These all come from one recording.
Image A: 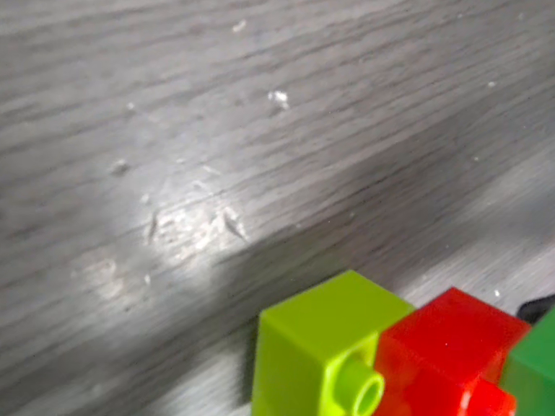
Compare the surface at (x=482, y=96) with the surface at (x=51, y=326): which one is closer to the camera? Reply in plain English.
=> The surface at (x=51, y=326) is in front.
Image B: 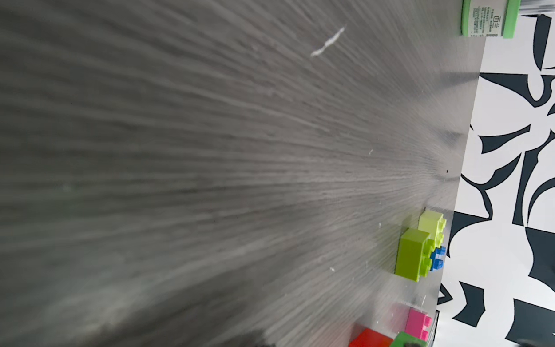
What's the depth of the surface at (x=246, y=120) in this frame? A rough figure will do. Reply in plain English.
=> Maybe 3 inches.
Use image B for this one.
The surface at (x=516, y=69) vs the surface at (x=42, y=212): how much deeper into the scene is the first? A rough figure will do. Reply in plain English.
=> About 22 inches further away.
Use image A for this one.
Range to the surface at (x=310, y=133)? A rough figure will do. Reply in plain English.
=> It's about 4 inches away.
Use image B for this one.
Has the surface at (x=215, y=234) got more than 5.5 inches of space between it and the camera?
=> No
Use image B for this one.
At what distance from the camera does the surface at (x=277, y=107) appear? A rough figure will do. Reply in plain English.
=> Depth: 3 inches.
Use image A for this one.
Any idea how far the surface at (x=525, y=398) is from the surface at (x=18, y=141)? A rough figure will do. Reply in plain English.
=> The distance is about 4 inches.
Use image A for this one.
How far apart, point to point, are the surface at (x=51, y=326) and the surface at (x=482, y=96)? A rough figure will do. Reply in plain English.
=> Around 4 inches, point to point.
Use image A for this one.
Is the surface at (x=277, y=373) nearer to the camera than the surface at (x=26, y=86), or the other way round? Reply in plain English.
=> The surface at (x=26, y=86) is closest.
